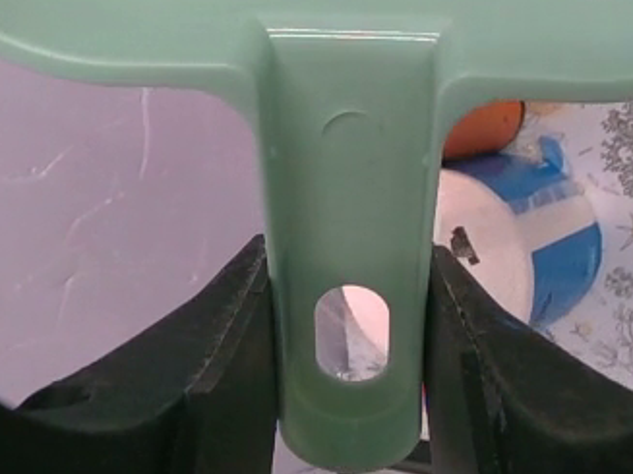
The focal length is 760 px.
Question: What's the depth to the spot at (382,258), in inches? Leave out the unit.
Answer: 4.7

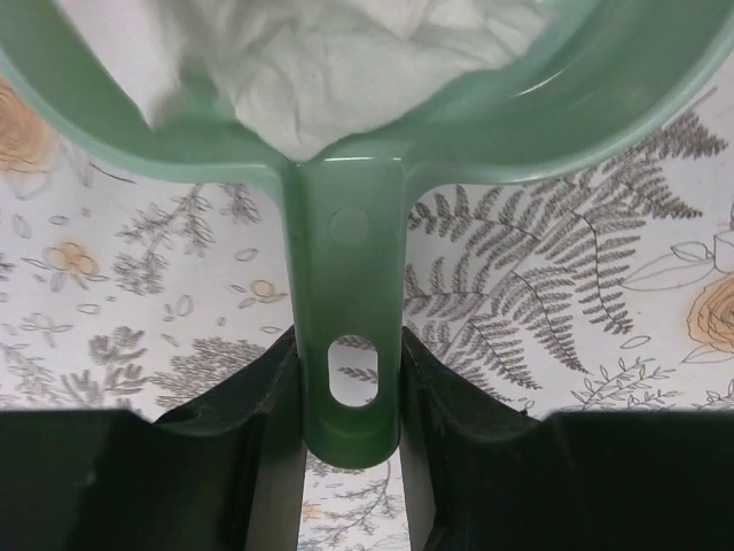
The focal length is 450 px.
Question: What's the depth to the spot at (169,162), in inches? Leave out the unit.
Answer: 3.6

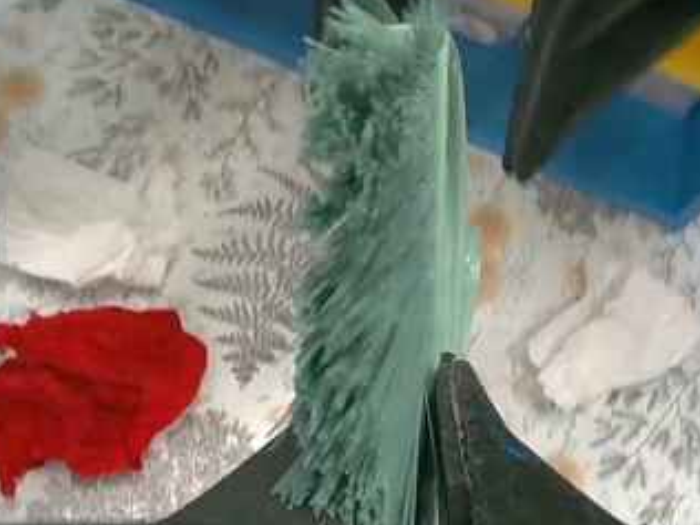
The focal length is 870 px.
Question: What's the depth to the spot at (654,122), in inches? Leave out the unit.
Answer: 25.1

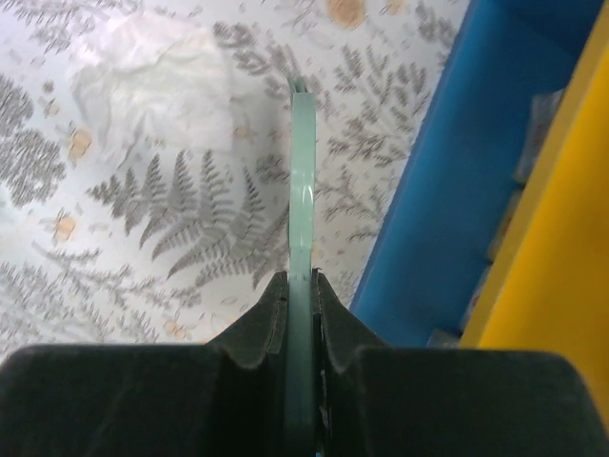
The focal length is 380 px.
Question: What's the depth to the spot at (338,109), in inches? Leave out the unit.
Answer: 11.6

